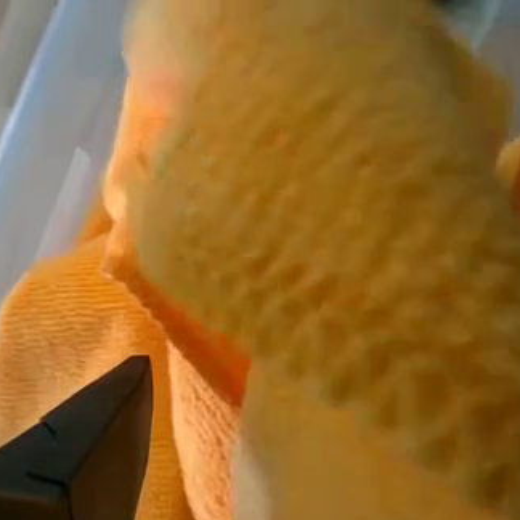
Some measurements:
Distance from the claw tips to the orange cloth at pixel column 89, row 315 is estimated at 6.6 centimeters.
